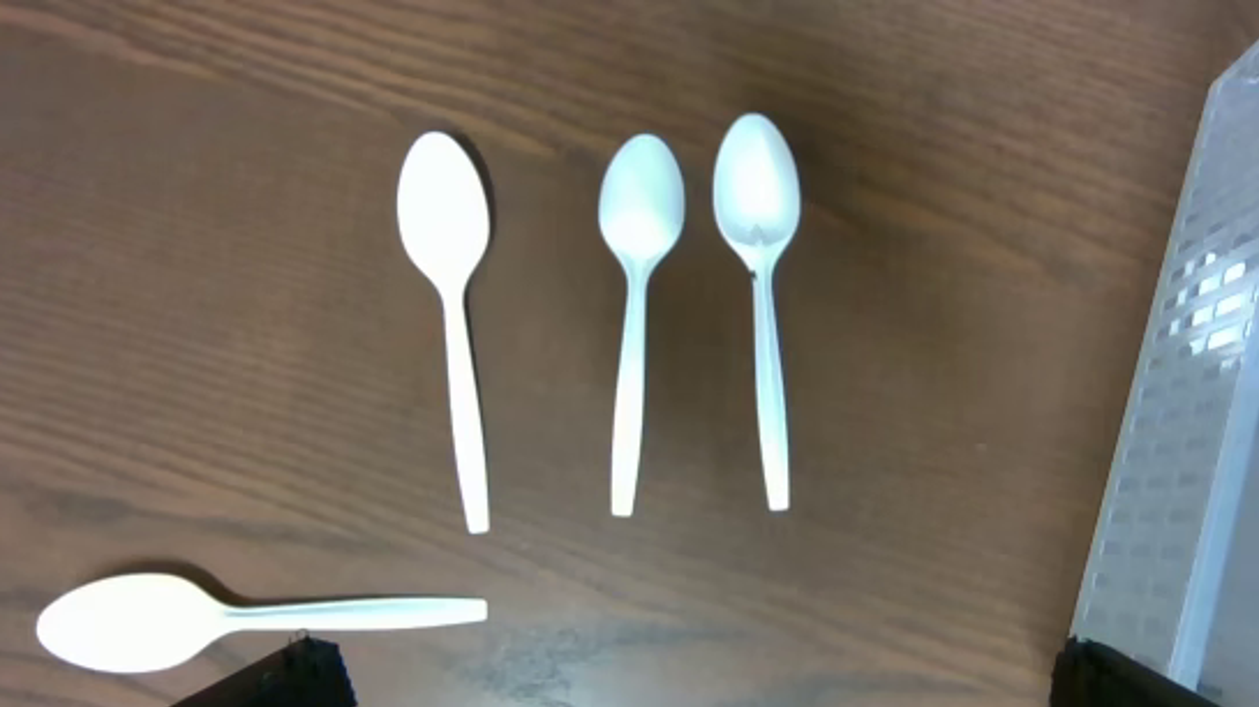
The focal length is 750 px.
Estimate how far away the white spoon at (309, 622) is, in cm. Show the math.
Actual size ≈ 17.2 cm
Opposite edges: (38, 622), (470, 622)
Size in pixels = 470 − 38 = 432 px
Distance from the camera = focal length × actual size ÷ size in pixels = 750 × 17.2 ÷ 432 = 29.9 cm
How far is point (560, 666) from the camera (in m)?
0.307
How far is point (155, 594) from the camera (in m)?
0.301
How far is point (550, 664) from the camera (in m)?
0.307
